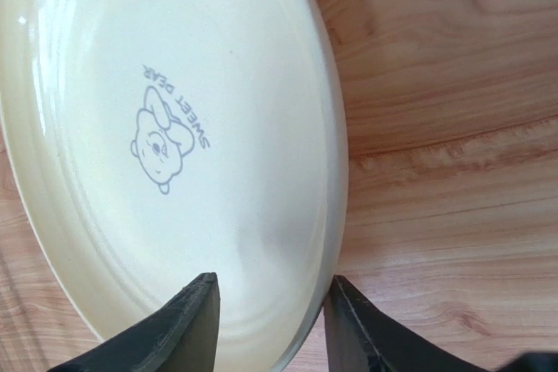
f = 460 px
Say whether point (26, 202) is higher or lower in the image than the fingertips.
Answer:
Point (26, 202) is higher in the image.
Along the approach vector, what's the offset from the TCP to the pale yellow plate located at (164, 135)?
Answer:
0.067 metres.
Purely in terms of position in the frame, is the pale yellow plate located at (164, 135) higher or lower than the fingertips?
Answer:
In the frame, the pale yellow plate located at (164, 135) appears higher than the fingertips.
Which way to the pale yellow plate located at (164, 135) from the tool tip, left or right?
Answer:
I'm going with left.
